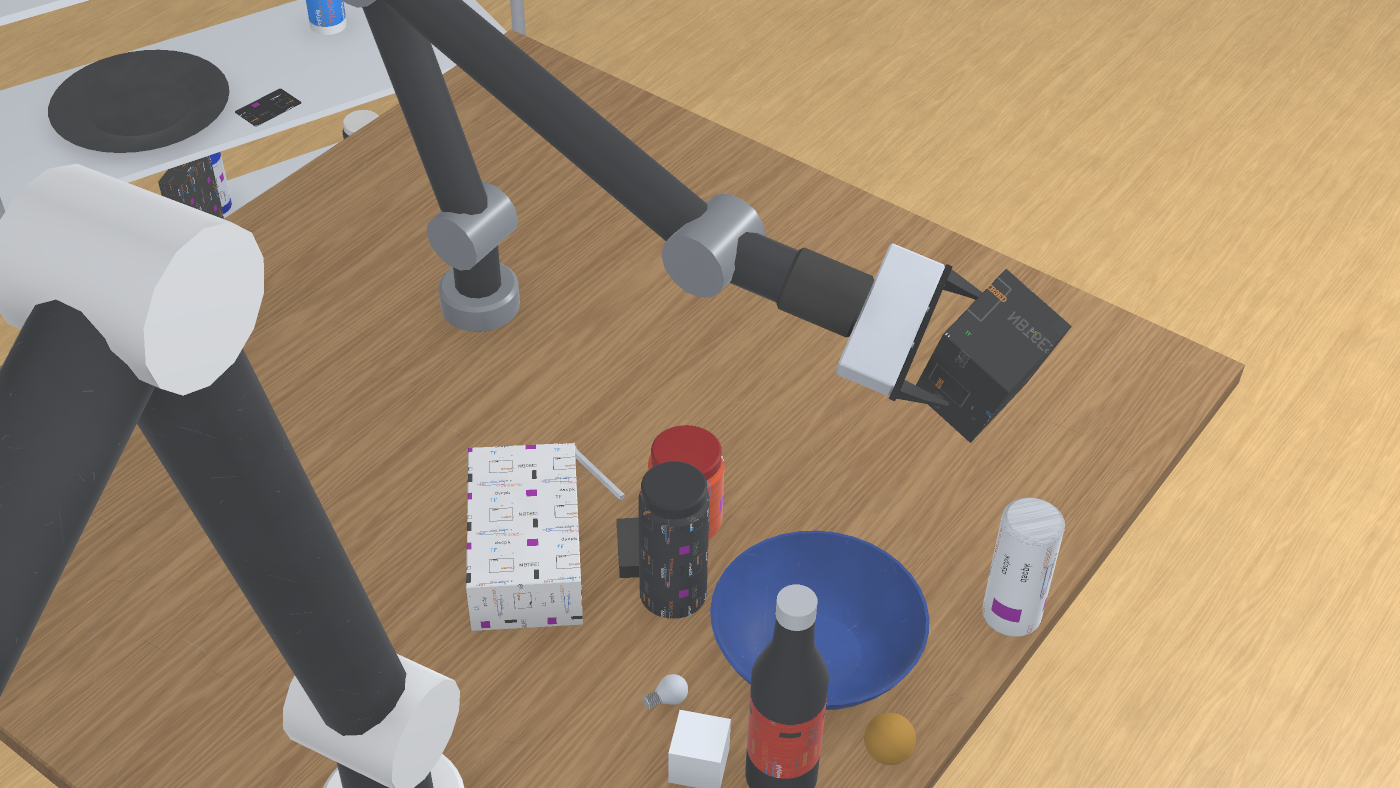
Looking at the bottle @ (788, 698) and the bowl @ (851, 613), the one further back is the bowl.
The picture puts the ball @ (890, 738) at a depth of 1.4 m.
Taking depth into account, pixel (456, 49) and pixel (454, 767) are 0.6 m apart.
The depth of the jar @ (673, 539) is 1.5 m.
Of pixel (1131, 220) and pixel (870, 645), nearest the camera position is pixel (870, 645).
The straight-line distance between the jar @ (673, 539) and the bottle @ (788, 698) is 0.2 m.
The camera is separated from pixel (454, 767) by 1.4 m.
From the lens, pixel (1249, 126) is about 3.1 m away.
